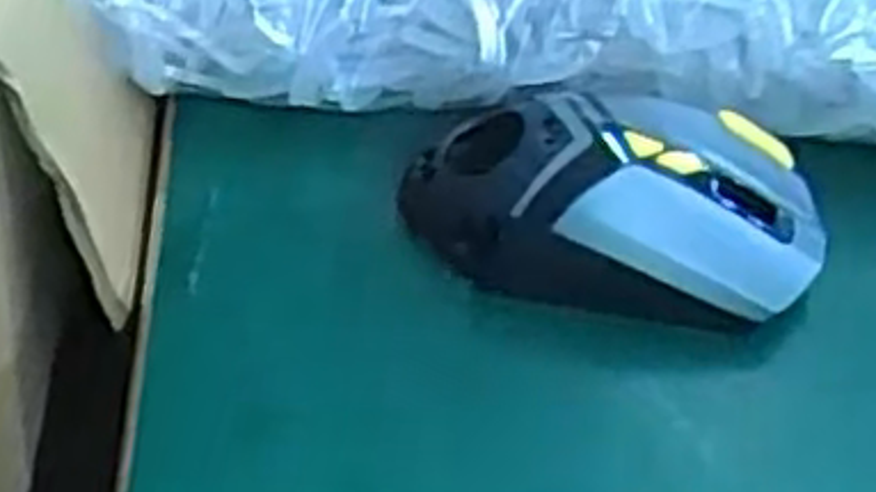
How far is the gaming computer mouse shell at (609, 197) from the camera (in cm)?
42.8
